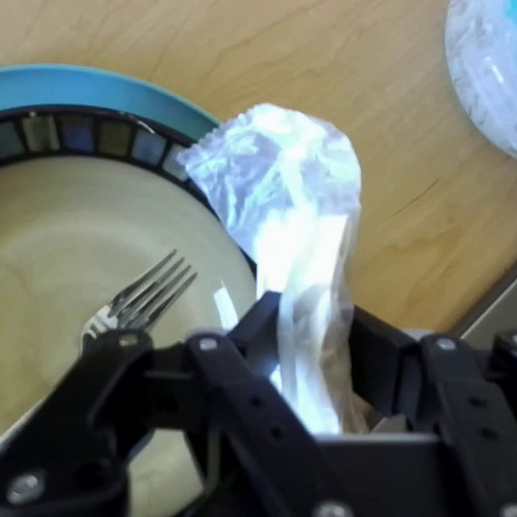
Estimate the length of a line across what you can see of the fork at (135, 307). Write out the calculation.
Real size ≈ 2.3 cm
Edge pixels: (121, 290), (152, 326)
Apparent size = √((152 − 121)² + (326 − 290)²) = 48 px
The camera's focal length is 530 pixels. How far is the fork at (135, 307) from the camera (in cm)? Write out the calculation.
Depth = focal length × real size ÷ apparent size = 530 × 2.3 ÷ 48 = 25.4 cm
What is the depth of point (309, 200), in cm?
16.2
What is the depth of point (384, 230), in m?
0.292
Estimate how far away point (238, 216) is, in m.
0.182
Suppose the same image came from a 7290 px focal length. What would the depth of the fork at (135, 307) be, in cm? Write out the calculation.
Depth = focal length × real size ÷ apparent size = 7290 × 2.3 ÷ 48 = 349.3 cm
